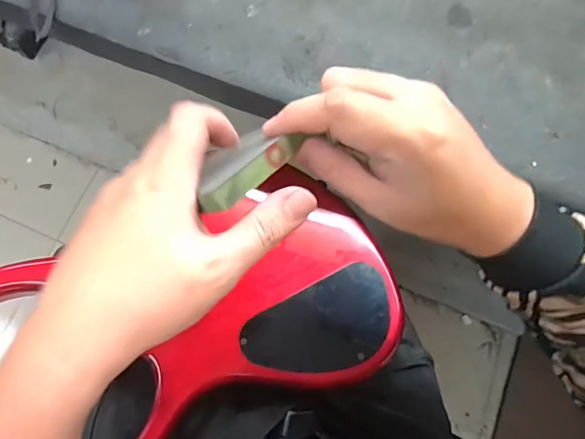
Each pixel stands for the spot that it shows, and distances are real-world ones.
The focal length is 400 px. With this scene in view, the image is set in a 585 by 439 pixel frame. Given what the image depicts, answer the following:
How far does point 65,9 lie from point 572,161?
535 mm

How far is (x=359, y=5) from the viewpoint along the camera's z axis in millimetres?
438

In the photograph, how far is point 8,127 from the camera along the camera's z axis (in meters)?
1.105

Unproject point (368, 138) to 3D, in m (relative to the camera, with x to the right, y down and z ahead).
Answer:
(0.038, -0.044, 0.219)

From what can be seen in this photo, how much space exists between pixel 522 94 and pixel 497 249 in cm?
24.9

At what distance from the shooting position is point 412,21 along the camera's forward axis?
0.444 metres

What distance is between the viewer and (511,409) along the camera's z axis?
39.61 inches

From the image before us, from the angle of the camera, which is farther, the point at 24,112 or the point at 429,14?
the point at 24,112

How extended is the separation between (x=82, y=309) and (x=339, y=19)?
0.386 metres

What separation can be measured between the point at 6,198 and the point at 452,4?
1185mm

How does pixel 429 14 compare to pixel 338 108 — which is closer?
pixel 338 108

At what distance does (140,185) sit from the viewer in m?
0.211

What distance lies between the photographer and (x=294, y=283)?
453 millimetres

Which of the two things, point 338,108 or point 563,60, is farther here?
point 563,60

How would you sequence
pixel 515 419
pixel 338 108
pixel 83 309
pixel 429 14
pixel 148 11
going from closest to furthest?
pixel 83 309 → pixel 338 108 → pixel 148 11 → pixel 429 14 → pixel 515 419

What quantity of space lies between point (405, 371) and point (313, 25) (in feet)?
1.309

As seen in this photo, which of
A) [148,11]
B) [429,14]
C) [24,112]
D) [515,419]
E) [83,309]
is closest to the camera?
[83,309]

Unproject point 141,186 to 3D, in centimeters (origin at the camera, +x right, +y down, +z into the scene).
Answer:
(-8.5, -1.9, 21.0)

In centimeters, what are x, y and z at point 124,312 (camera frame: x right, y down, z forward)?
(-8.3, 4.6, 18.9)

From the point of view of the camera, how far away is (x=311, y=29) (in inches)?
16.58

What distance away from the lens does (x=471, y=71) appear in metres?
0.438

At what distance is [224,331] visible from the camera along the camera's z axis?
1.363 feet

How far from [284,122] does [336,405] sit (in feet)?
1.124
